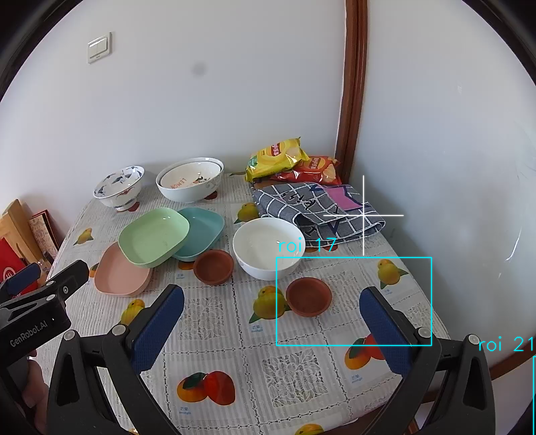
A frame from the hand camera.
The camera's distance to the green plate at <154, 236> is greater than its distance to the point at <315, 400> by 17.5cm.
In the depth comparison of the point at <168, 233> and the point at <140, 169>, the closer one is the point at <168, 233>.
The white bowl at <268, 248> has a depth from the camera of 39.2cm.
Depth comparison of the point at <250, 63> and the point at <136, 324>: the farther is the point at <250, 63>.
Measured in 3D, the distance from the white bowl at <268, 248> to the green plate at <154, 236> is 23.8cm.
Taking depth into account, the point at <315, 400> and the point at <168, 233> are 39.5cm apart.
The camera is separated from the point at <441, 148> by 33.4cm.
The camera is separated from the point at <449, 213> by 35.2cm.
